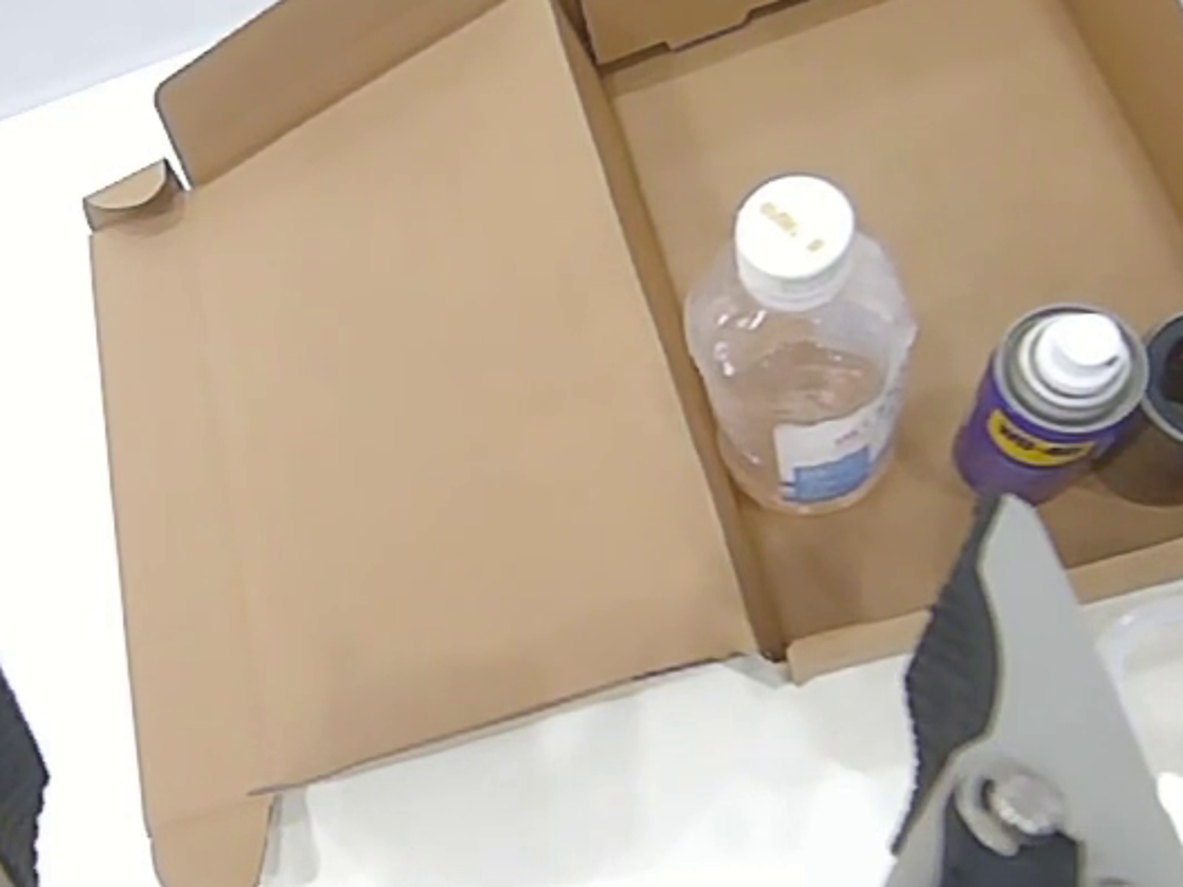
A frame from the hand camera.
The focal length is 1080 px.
Q: With x growing to the right, is centre_x minus the bottle near (796, 332)'s x less than zero?
A: Yes
Q: Would the centre of the photo get closer to the brown cardboard box near (408, 431) if the brown cardboard box near (408, 431) were nudged slightly rightward?
A: Yes
